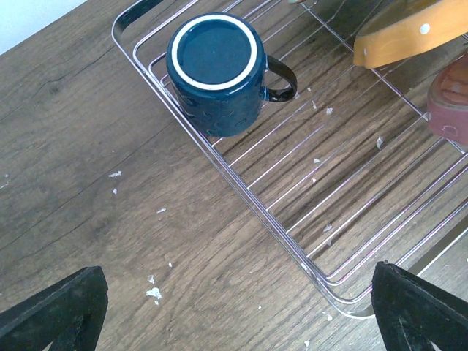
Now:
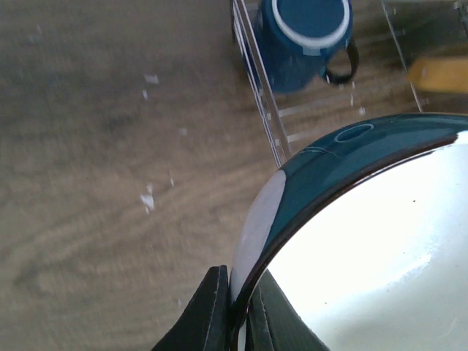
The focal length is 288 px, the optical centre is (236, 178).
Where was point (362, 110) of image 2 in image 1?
[328, 108]
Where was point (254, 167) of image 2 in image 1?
[243, 216]
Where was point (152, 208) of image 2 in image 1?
[160, 298]
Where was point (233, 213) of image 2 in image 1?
[241, 270]
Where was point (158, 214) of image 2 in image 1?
[168, 302]
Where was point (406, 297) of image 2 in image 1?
out of view
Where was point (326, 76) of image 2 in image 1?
[272, 97]
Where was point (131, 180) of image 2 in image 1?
[132, 278]
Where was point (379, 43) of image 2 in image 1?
[316, 37]
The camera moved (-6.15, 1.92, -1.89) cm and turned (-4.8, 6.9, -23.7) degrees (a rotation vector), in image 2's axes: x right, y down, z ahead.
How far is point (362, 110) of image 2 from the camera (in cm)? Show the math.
Match in image 1: (328, 108)
Lens distortion: small
With the camera's turn undone = (328, 108) rotated by (4.8, -6.9, 23.7) degrees = (318, 121)
Parallax in x = 318 - 362 = -44 px
Pixels from centre = 318 - 236 = 82 px
Depth = (focal length * move right - pixels from centre * move ahead) / parallax = (288 * (-6.15) - 82 * (-1.89)) / (-44) = (-1771.2 - (-154.98)) / (-44) = -1616.22 / (-44) = 36.7 cm
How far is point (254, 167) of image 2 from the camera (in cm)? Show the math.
Match in image 1: (243, 216)
Lens distortion: small
With the camera's turn undone = (243, 216) rotated by (4.8, -6.9, 23.7) degrees = (198, 185)
Parallax in x = 198 - 254 = -56 px
Pixels from centre = 198 - 236 = -38 px
Depth = (focal length * move right - pixels from centre * move ahead) / parallax = (288 * (-6.15) - (-38) * (-1.89)) / (-56) = (-1771.2 - 71.82) / (-56) = -1843.02 / (-56) = 32.9 cm
